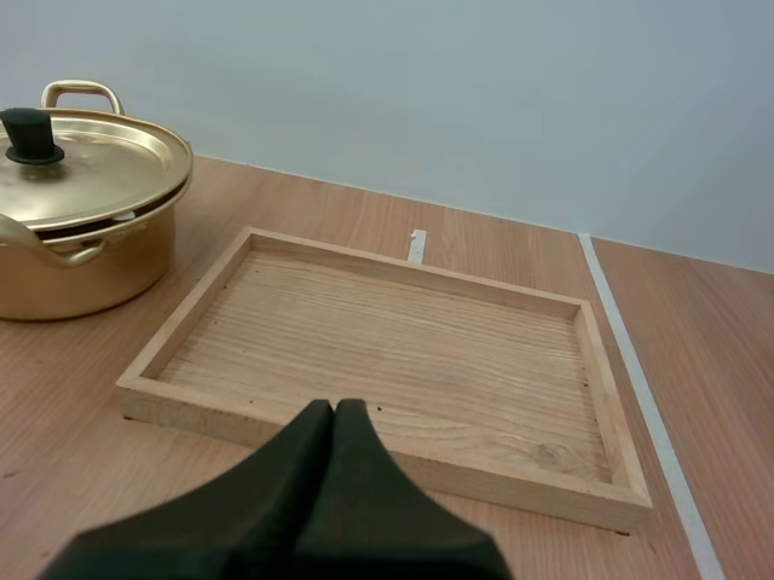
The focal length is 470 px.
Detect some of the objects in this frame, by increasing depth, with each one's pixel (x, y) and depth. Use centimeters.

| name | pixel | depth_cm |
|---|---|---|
| gold pot | [87, 199] | 25.6 |
| wooden tray | [480, 389] | 27.8 |

